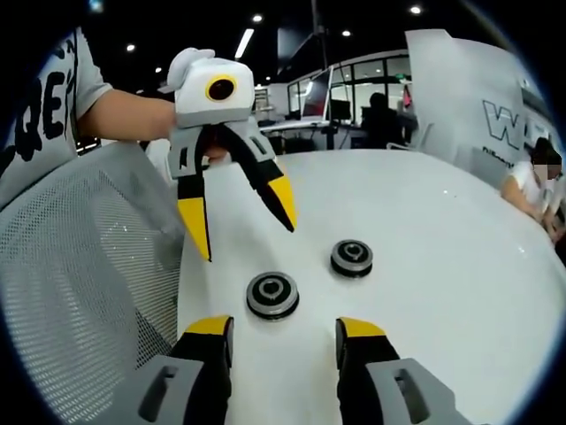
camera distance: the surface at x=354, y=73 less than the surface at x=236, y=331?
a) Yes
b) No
b
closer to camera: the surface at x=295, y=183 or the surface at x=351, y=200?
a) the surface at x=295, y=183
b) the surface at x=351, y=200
b
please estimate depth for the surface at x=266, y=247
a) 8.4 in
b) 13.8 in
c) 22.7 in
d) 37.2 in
a
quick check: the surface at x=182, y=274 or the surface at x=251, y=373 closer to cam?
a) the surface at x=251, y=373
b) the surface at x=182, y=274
a
